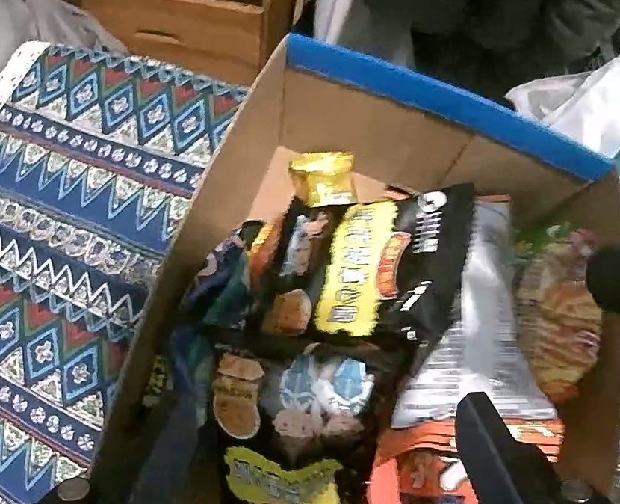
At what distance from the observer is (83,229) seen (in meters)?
0.314

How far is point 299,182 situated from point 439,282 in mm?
167

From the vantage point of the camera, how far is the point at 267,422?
180 mm

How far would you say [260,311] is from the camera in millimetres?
228

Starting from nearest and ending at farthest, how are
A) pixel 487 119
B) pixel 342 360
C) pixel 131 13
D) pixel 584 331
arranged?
pixel 342 360
pixel 584 331
pixel 487 119
pixel 131 13

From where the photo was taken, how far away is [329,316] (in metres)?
0.196

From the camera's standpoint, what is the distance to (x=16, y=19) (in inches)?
13.76

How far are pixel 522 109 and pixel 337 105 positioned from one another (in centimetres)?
31.0

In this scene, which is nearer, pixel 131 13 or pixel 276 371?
pixel 276 371

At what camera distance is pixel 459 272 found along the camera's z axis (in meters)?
0.188

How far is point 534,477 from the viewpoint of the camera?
75 millimetres

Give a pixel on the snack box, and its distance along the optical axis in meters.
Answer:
(446, 103), 0.257 meters

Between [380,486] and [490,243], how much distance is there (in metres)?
0.133

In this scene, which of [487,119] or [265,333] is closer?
[265,333]

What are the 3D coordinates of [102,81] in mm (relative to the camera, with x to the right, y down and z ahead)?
(-180, -149, 350)

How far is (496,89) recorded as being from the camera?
59.2 centimetres

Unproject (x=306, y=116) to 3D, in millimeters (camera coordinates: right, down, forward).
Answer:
(-3, -94, 308)

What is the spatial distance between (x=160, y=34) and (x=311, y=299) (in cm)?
69.7
